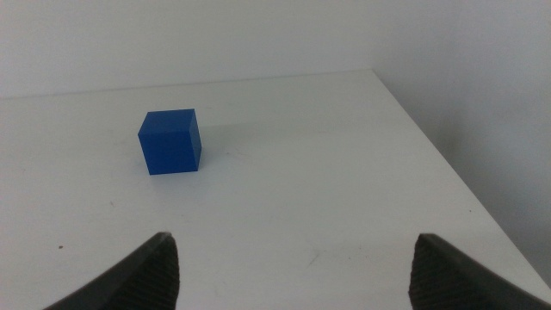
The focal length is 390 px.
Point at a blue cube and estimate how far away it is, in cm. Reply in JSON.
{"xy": [170, 141], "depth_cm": 39.2}
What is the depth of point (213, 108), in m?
0.55
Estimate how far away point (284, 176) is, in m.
0.40
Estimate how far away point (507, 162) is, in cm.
53.1
